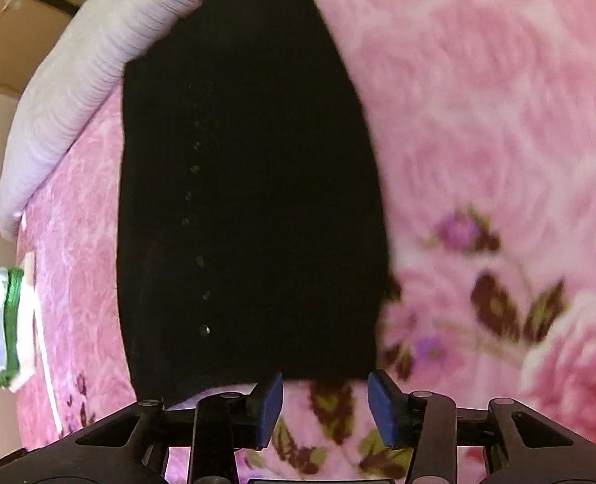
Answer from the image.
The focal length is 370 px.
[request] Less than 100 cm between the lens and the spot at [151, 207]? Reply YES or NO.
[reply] YES
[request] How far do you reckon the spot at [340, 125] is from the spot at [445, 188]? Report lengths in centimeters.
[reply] 11.2
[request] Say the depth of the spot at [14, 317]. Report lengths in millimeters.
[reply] 662
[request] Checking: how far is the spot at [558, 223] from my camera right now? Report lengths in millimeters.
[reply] 197
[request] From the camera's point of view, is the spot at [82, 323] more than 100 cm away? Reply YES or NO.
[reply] NO
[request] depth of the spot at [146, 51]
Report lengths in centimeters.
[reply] 60.8
